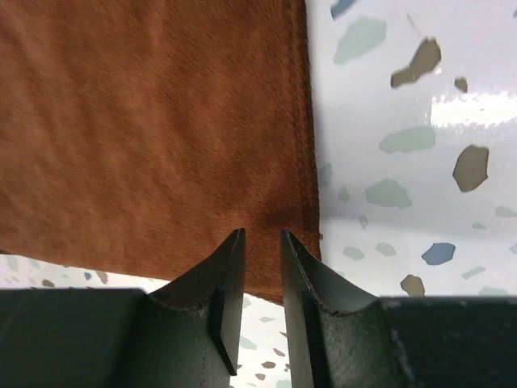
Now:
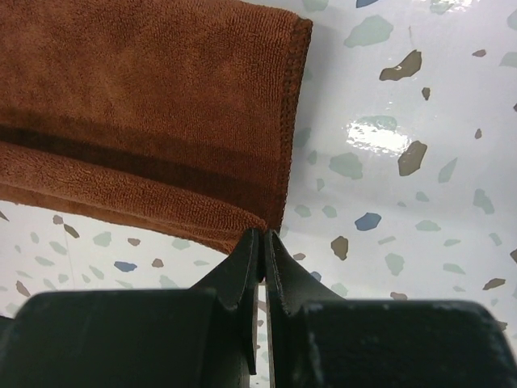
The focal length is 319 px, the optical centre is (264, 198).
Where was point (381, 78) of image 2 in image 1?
[394, 86]
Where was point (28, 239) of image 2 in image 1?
hidden
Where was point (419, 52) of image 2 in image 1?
[433, 39]
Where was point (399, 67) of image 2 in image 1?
[412, 65]
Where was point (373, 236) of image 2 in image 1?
[453, 269]
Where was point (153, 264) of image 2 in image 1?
hidden
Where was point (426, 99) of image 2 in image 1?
[465, 90]
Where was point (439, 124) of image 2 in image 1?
[496, 116]
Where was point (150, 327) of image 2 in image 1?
on the gripper
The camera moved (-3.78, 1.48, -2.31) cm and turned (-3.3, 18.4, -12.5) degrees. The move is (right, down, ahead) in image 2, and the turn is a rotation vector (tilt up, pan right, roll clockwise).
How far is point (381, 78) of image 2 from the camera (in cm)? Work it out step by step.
In image 1: (394, 86)
Lens distortion: small
Corrected for the turn = (394, 86) rotated by (3.3, -18.4, 12.5) degrees = (308, 94)
Disparity in x = 308 - 381 = -73 px
Pixels from centre = 308 - 264 = 44 px
Depth = (focal length * move right - pixels from centre * move ahead) / disparity = (319 * (-3.78) - 44 * (-2.31)) / (-73) = (-1205.82 - (-101.64)) / (-73) = -1104.18 / (-73) = 15.1 cm
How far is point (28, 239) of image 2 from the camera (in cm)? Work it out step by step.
In image 1: hidden, so can't triangulate
Depth by eye: about 25.3 cm
